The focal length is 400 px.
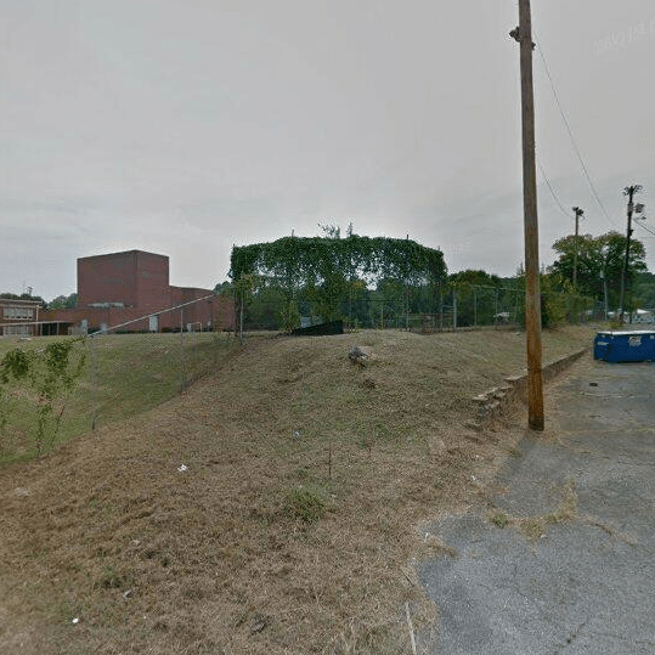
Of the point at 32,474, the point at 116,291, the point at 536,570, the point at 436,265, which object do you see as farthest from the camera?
the point at 116,291

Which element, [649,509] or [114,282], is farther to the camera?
[114,282]

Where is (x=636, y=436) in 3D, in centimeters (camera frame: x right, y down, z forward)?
(488, 174, 648)

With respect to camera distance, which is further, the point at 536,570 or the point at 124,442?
the point at 124,442

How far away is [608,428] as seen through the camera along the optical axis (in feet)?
22.9

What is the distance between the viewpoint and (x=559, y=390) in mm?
10162

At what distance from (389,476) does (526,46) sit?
22.8 ft

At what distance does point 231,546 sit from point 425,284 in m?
16.9

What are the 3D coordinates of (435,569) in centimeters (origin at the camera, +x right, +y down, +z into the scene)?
(82, 186, 308)

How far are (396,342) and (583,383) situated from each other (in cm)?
539

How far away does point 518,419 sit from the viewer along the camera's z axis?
7.33 m

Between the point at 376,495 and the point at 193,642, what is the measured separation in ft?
7.41

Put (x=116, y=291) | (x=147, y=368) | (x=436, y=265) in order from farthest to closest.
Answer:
(x=116, y=291)
(x=436, y=265)
(x=147, y=368)

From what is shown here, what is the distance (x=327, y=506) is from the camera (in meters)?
3.85

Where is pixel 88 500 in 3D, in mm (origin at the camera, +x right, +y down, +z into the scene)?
(-2497, 1802, 4090)

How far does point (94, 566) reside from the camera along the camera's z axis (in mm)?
3026

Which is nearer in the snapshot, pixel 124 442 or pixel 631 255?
pixel 124 442

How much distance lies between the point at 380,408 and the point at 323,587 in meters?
4.00

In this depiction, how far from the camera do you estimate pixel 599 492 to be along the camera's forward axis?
4.48 metres

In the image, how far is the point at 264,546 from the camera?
3.23 m

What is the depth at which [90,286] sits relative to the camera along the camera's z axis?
5555cm

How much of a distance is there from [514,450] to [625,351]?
39.2ft

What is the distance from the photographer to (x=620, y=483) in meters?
4.73
